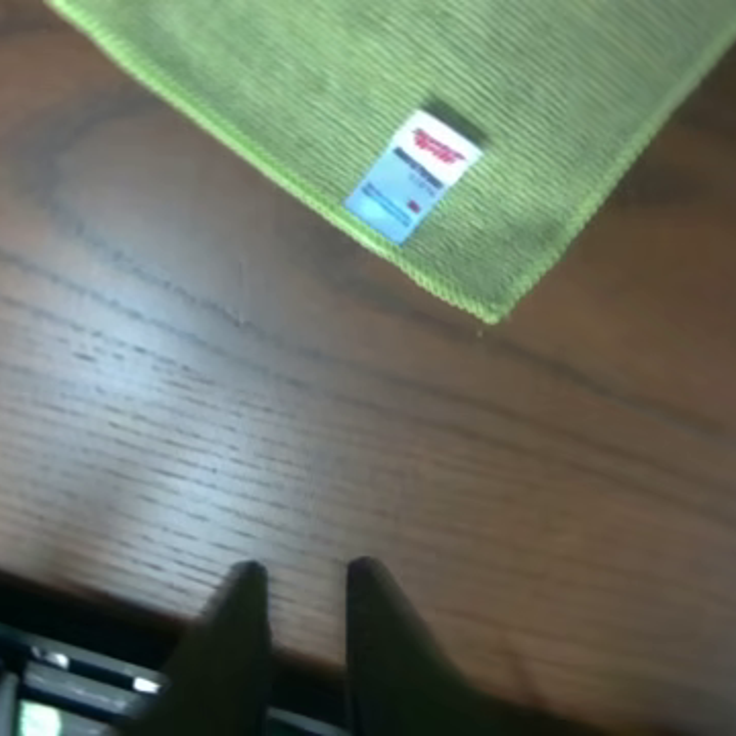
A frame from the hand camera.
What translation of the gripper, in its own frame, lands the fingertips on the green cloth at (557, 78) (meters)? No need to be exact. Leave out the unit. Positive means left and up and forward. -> (-0.07, 0.07, 0.13)
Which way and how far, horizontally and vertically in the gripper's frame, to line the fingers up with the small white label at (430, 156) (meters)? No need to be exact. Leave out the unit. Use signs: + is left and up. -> (-0.04, 0.05)
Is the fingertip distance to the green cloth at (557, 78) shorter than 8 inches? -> Yes.
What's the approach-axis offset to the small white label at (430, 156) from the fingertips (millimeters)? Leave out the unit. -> 127
